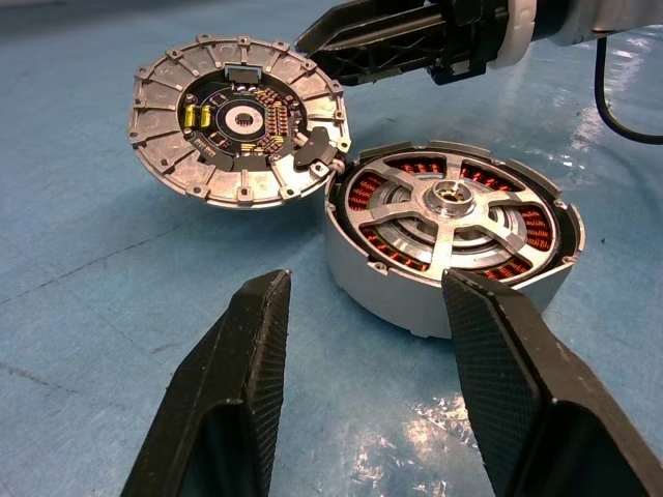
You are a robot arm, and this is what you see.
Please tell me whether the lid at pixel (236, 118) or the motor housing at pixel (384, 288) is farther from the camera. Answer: When the lid at pixel (236, 118) and the motor housing at pixel (384, 288) are compared by camera distance, the farther is the lid.
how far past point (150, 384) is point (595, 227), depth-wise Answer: Along the optical axis, point (595, 227) is offset behind point (150, 384) by 9.2 cm.
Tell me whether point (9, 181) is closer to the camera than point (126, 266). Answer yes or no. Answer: No
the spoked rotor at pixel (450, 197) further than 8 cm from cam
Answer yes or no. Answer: Yes
